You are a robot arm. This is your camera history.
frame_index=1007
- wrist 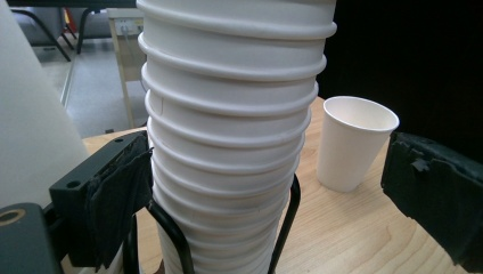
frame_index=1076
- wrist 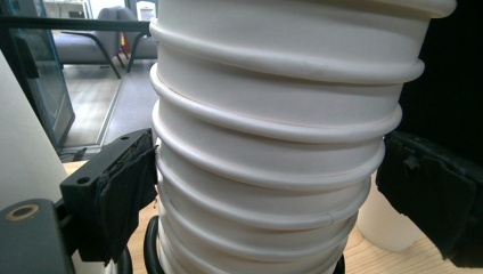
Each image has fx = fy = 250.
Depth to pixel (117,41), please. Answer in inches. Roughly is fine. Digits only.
123
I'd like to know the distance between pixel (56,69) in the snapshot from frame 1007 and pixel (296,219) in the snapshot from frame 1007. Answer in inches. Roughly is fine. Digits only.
122
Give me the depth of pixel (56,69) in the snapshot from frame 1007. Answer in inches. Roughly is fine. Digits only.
100
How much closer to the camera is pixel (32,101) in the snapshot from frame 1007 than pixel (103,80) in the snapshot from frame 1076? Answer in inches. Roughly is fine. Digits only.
112
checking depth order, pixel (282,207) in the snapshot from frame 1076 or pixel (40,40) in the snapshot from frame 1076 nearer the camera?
pixel (282,207) in the snapshot from frame 1076
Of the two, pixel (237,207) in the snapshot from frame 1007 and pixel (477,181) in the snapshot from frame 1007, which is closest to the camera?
pixel (477,181) in the snapshot from frame 1007
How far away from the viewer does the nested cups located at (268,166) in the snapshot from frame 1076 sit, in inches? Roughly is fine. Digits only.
2
